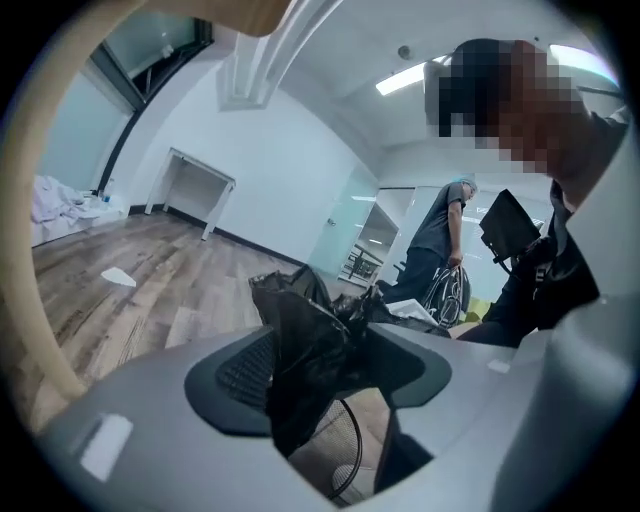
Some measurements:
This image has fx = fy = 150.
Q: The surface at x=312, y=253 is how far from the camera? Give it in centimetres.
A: Roughly 284.6 centimetres.
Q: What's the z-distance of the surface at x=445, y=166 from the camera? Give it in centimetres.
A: Looks like 205.1 centimetres.
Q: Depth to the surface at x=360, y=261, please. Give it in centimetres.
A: 373.9 centimetres.
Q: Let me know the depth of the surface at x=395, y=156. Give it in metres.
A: It's 2.961 metres away.
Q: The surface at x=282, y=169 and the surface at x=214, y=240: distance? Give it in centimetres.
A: ~144.1 centimetres
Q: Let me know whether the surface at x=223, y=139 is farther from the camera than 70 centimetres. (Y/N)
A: Y
